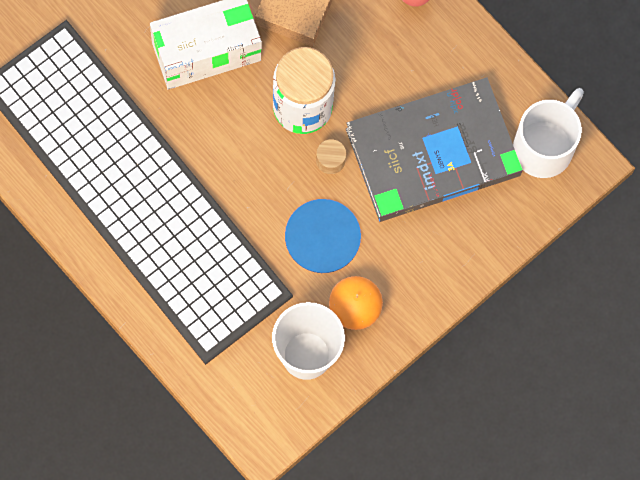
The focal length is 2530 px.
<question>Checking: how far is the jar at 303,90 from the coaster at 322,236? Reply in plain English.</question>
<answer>As the crow flies, the jar at 303,90 to the coaster at 322,236 is 0.6 feet.</answer>
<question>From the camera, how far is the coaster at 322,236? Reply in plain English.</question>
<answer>The distance from the camera to the coaster at 322,236 is 9.8 feet.</answer>
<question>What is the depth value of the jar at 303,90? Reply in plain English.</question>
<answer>In camera coordinates, the jar at 303,90 has a depth of 9.5 feet.</answer>
